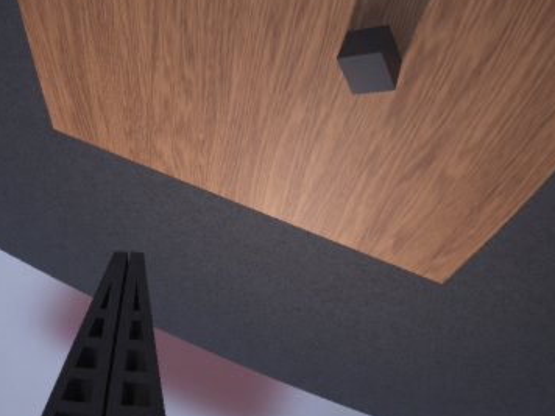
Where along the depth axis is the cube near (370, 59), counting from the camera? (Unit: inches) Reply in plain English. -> The cube near (370, 59) has a depth from the camera of 14.2in.
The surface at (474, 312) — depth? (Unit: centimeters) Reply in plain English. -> The range from the camera to the surface at (474, 312) is 242.5cm.
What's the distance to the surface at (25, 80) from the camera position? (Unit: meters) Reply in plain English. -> The distance between the lens and the surface at (25, 80) is 2.139m.
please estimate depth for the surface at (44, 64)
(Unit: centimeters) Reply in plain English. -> The surface at (44, 64) lies at roughly 55.3cm from the camera.
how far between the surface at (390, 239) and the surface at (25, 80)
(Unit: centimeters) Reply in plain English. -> The direct distance between the surface at (390, 239) and the surface at (25, 80) works out to 210.2cm.
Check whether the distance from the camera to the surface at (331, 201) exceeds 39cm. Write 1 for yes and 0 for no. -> 1
